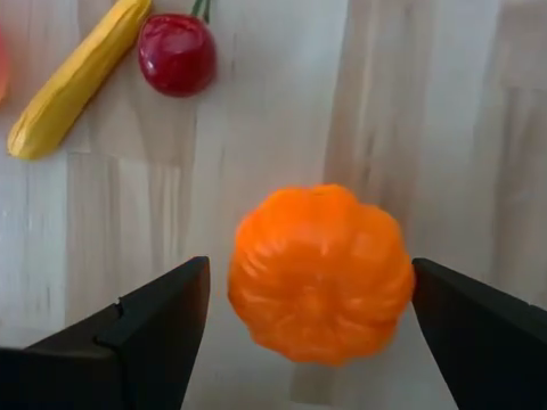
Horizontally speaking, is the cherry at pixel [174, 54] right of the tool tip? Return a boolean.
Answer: False
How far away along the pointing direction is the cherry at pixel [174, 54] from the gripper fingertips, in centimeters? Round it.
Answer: About 1 centimeter.
